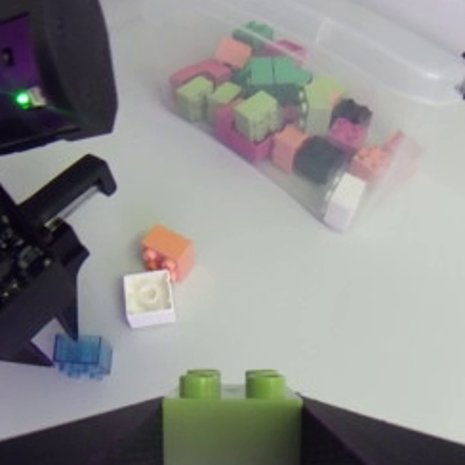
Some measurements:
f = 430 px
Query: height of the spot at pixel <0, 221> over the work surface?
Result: 154mm
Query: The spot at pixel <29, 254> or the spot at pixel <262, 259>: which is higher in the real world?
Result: the spot at pixel <29, 254>
